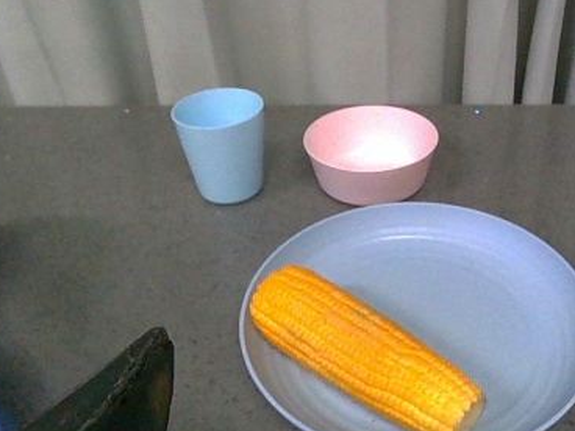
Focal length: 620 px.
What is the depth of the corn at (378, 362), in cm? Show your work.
True size ≈ 15.9 cm
Edges: (259, 285), (473, 424)
Size in pixels = √((473 − 259)² + (424 − 285)²) = 255 px
Depth = focal length × true size / size in pixels = 620 × 15.9 / 255 = 38.7 cm
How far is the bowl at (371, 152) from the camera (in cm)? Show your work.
True size ≈ 11.1 cm
Edges: (311, 160), (434, 148)
Size in pixels = √((434 − 311)² + (160 − 148)²) = 124 px
Depth = focal length × true size / size in pixels = 620 × 11.1 / 124 = 55.5 cm
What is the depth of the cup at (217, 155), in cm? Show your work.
True size ≈ 10.3 cm
Edges: (217, 88), (217, 202)
Size in pixels = 202 − 88 = 114 px
Depth = focal length × true size / size in pixels = 620 × 10.3 / 114 = 56.0 cm
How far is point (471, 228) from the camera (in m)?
0.484
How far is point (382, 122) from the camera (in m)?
0.610
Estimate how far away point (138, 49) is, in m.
0.734
